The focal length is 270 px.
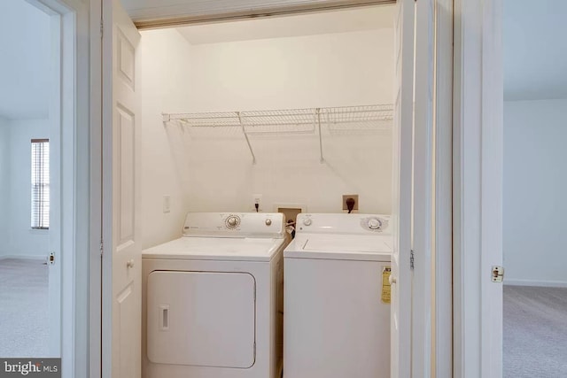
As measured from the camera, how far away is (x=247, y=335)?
1.50 m

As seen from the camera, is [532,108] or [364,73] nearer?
[364,73]

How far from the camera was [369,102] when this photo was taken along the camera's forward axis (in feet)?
7.25

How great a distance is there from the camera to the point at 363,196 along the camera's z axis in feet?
7.37

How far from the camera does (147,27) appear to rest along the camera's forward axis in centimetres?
142

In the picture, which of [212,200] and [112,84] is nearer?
[112,84]

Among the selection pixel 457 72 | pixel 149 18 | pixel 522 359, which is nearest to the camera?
pixel 457 72

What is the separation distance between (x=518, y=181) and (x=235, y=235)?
12.6ft

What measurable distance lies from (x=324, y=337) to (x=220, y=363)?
0.61 m

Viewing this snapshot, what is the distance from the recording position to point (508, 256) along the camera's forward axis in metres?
3.66

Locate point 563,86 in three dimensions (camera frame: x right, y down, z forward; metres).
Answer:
(3.28, -1.20, 3.14)

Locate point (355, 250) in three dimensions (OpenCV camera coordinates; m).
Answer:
(0.42, 0.35, 1.55)

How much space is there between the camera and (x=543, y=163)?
3525 millimetres

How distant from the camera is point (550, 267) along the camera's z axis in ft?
11.6

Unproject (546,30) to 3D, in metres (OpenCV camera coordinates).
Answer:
(2.08, -1.26, 2.13)

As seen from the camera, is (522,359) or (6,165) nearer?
(522,359)

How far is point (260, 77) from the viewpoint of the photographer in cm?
237

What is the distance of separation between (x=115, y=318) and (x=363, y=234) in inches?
61.9

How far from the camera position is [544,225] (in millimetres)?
3533

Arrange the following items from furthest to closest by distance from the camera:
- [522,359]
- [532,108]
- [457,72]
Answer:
[532,108] > [522,359] > [457,72]

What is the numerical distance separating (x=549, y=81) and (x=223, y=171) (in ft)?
12.3

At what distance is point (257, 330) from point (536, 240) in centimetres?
406

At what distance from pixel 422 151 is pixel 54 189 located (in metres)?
1.47
